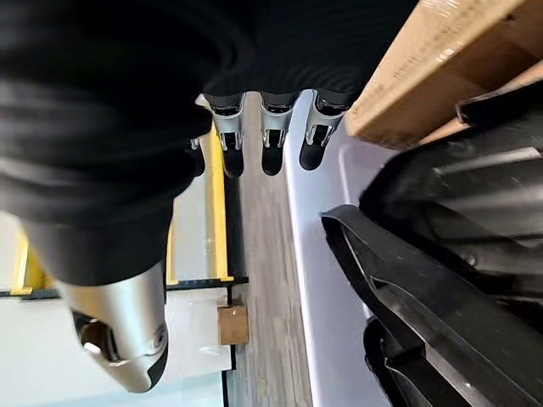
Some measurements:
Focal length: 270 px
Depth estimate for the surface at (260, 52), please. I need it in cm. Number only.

6.5

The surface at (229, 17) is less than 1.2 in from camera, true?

No.

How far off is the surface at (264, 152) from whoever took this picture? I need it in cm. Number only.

17.1

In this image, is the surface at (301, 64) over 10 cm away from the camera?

No.

